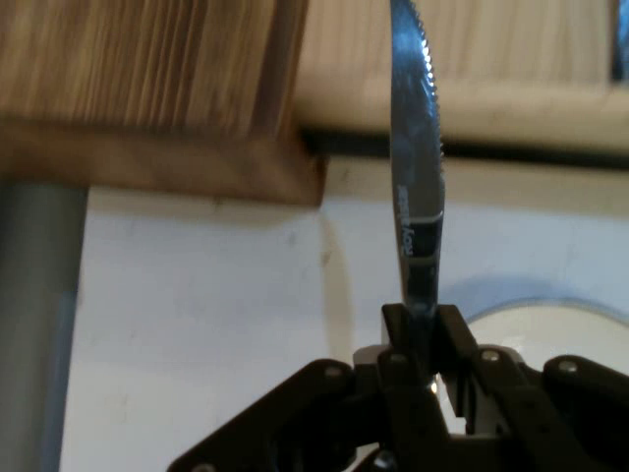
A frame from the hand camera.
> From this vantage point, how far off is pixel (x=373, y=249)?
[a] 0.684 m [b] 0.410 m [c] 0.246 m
[b]
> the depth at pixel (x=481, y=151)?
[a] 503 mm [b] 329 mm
[b]
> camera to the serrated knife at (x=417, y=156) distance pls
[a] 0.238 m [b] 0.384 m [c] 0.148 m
[c]
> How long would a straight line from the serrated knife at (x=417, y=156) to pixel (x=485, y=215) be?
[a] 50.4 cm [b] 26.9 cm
[b]
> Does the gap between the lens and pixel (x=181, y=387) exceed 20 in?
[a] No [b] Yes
[a]
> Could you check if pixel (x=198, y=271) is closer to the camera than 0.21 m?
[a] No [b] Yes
[a]
